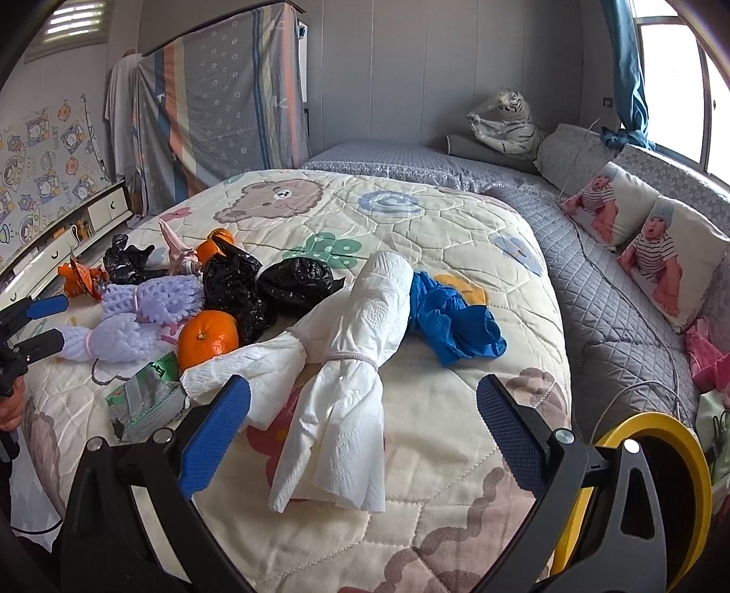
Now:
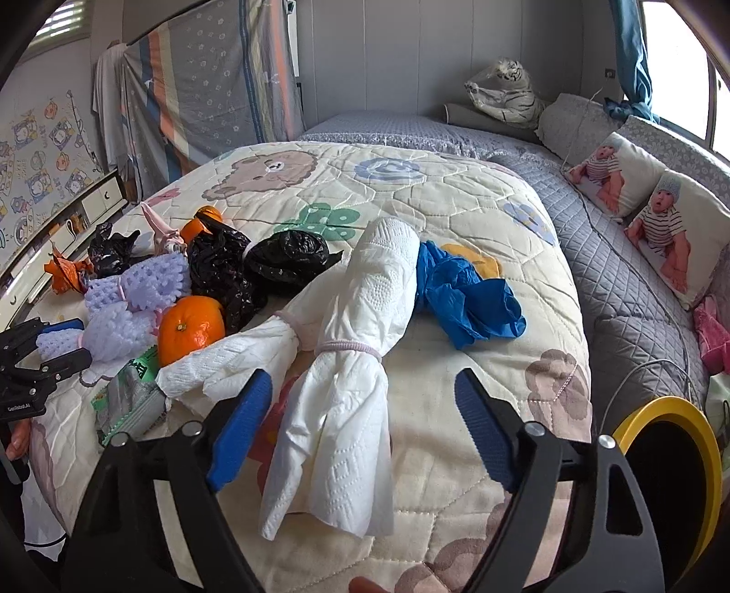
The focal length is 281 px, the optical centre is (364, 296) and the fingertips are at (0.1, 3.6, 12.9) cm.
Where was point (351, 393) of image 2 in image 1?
[352, 392]
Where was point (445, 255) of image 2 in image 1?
[436, 284]
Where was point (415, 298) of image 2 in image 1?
[408, 320]
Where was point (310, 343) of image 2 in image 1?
[317, 356]
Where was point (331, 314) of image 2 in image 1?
[336, 331]
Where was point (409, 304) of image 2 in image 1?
[402, 325]
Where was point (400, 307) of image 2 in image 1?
[395, 327]
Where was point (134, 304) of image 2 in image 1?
[145, 314]
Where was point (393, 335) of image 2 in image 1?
[388, 351]
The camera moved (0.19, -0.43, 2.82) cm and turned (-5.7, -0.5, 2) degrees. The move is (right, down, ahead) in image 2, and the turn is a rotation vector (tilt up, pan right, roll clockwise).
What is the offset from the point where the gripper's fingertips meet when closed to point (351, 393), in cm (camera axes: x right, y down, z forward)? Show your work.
Same point in image 1: (352, 392)
Lens distortion: small
Corrected for the turn = (352, 392) rotated by (5.7, 0.5, -2) degrees = (358, 362)
Parallax in y = 362 - 393 = -31 px
Pixels from centre = 362 - 296 = 66 px
Depth = (focal length * move down - pixels from centre * move ahead) / parallax = (281 * (-0.43) - 66 * 2.82) / (-31) = (-120.83 - 186.12) / (-31) = -306.95 / (-31) = 9.9 cm
Right of the camera ~ -0.5 cm
Down from the camera ~ 3.6 cm
Offset = (right, down, depth) - fingertips = (-0.5, 3.6, 9.9) - (0.1, 3.6, 12.9) = (-0.6, 0.0, -3.0) cm
Would the fingertips close on that exact spot? maybe
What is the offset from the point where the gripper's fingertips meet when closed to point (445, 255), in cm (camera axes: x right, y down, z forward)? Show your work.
Same point in image 1: (436, 284)
Lens distortion: small
Corrected for the turn = (436, 284) rotated by (5.7, 0.5, -2) degrees = (438, 253)
Parallax in x = 438 - 445 = -7 px, too small to triangulate
Depth ~ 20.2 cm
Right of the camera ~ 6.0 cm
Down from the camera ~ -3.1 cm
Offset = (right, down, depth) - fingertips = (6.0, -3.1, 20.2) - (0.1, 3.6, 12.9) = (5.9, -6.7, 7.3) cm
Would the fingertips close on that exact spot? no
